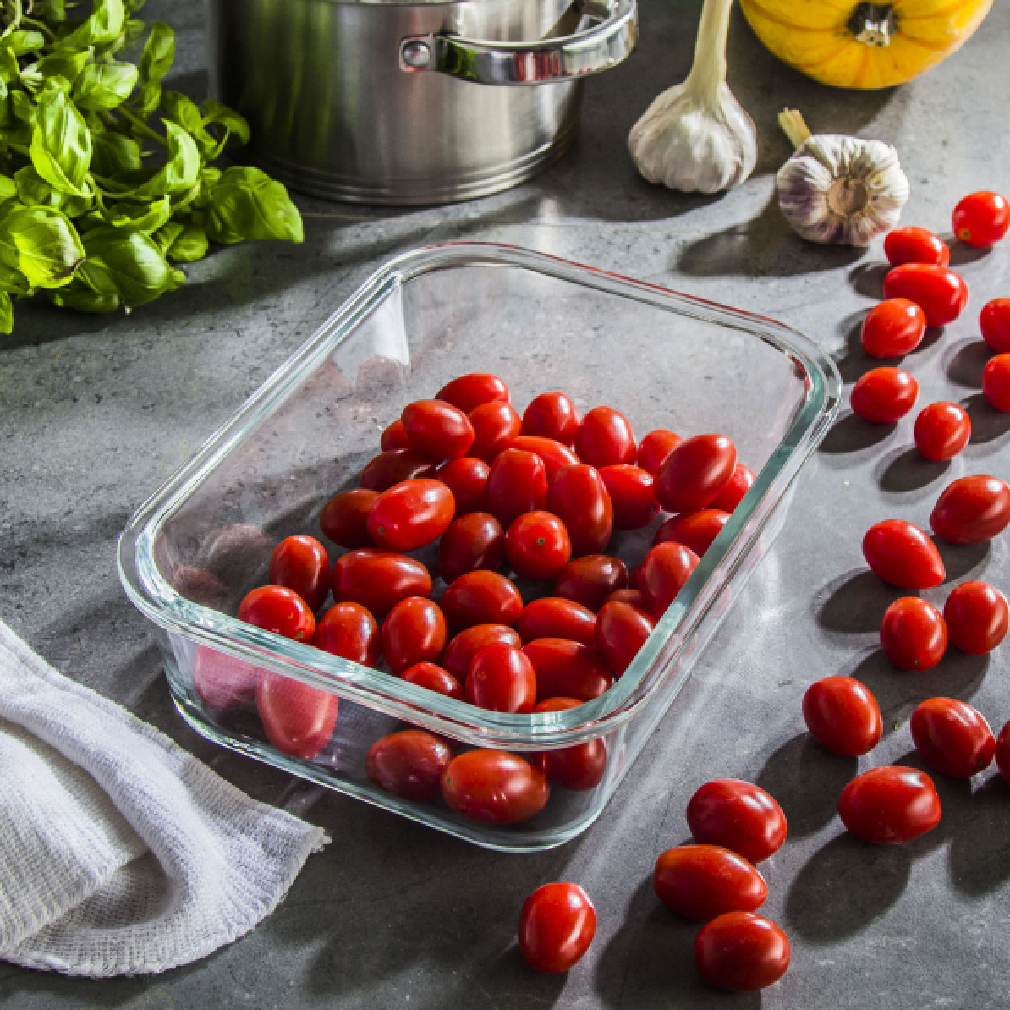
If you measured straight from the garlic bulb at column 839, row 185 to the green basil leaf at column 251, row 208 with a ruler, what would you get?
Options: 231 mm | 339 mm
231 mm

Depth to the cherry tomato at column 708, row 882, please.
Options: 1637 mm | 1088 mm | 723 mm | 481 mm
481 mm

For this image, determine the depth of the green basil leaf at column 251, row 208.
Options: 943 mm | 655 mm | 1358 mm
655 mm

depth of point column 977, row 264
Options: 699 mm | 350 mm
699 mm

